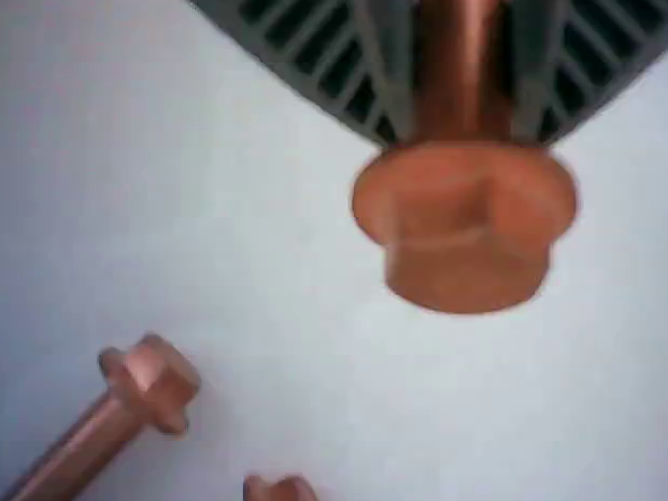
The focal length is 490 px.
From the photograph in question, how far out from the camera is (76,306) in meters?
0.219

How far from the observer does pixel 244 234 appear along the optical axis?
0.211 m

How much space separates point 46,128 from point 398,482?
22.6 centimetres

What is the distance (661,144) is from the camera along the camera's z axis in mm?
203

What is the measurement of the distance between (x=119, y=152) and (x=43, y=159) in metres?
0.033

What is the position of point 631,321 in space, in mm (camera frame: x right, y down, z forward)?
(133, 32, 222)

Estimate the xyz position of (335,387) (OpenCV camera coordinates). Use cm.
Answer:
(0.0, 6.4, 23.0)

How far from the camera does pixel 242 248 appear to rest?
213mm

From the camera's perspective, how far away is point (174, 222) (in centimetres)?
21.0

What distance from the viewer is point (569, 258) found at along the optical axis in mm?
215

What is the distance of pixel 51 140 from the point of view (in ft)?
0.659

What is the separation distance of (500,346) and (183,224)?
0.498ft

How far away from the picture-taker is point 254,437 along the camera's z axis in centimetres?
23.6

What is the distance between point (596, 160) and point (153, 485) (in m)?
0.252
